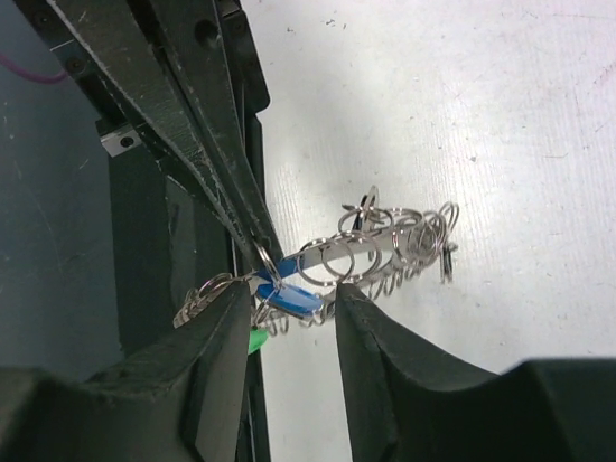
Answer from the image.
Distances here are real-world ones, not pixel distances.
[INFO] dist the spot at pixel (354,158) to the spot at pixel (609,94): 22.7cm
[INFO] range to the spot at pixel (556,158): 38.9cm
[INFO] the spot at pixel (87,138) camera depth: 50.7cm
